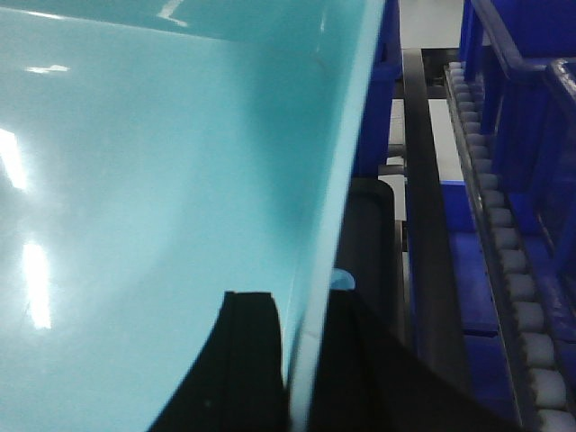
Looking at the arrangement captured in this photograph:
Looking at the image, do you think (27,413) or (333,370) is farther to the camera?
(27,413)

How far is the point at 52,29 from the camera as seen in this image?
0.690ft

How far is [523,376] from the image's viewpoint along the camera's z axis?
38.6 centimetres

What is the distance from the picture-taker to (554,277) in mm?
442

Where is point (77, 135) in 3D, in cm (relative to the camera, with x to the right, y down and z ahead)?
(-9.5, -3.0, 20.4)

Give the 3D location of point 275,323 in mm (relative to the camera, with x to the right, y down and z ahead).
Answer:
(-2, 26, 94)

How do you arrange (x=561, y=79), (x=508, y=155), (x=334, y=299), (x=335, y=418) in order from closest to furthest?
(x=335, y=418) < (x=334, y=299) < (x=561, y=79) < (x=508, y=155)

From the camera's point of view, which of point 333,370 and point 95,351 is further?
point 95,351

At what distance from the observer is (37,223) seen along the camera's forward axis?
192 mm

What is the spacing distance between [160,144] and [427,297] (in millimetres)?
306

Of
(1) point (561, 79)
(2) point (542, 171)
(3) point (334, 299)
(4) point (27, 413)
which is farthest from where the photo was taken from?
(2) point (542, 171)

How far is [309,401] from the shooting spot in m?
0.08

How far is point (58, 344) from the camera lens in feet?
0.56

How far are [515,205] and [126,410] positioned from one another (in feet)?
1.68

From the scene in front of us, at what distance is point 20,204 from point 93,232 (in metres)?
0.03

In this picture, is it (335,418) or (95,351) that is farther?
(95,351)

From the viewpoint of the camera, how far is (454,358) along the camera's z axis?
37.0 centimetres

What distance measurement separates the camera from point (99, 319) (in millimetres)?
176

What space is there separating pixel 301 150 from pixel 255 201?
0.101 feet

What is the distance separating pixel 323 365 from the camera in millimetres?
83

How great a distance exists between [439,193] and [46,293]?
43.3 centimetres

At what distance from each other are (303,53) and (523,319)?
0.35 m

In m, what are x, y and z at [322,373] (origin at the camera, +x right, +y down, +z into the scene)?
(0.006, 0.031, 0.081)
